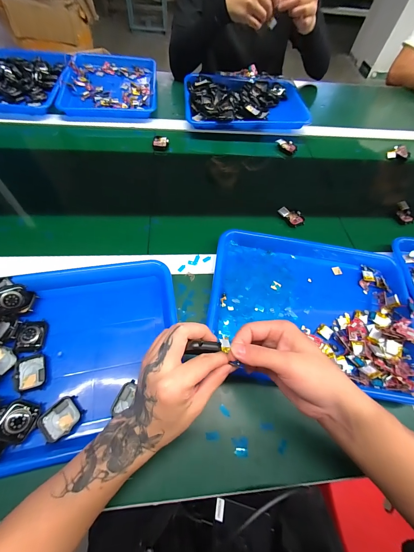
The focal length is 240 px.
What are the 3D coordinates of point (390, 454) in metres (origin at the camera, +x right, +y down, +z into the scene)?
(0.178, 0.173, 0.235)

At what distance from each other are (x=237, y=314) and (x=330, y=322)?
0.508ft

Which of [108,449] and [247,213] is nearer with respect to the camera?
[108,449]

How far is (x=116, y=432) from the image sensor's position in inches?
9.60

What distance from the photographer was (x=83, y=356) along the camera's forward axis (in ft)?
1.15

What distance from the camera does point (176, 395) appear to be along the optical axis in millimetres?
213

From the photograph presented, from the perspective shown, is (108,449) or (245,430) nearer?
(108,449)

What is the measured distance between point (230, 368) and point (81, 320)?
241mm

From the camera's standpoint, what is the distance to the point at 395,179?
1.06 m

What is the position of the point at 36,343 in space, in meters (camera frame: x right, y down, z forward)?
(-0.238, 0.095, 0.341)

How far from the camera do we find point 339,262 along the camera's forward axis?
18.03 inches

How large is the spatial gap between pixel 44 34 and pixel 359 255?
6.300 feet

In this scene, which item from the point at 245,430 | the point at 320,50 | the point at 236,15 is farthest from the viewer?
the point at 320,50

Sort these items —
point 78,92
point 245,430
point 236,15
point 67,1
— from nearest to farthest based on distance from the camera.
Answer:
1. point 245,430
2. point 236,15
3. point 78,92
4. point 67,1

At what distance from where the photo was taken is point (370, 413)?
0.23m

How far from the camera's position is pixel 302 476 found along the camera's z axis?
11.65 inches

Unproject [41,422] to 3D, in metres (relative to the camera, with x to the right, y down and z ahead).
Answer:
(-0.202, 0.178, 0.296)

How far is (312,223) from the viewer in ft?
1.67

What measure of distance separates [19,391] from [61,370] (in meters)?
0.05

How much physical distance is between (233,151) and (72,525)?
2.492ft

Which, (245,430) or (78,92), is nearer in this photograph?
(245,430)

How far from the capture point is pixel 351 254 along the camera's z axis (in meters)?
0.46

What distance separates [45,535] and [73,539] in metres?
0.03
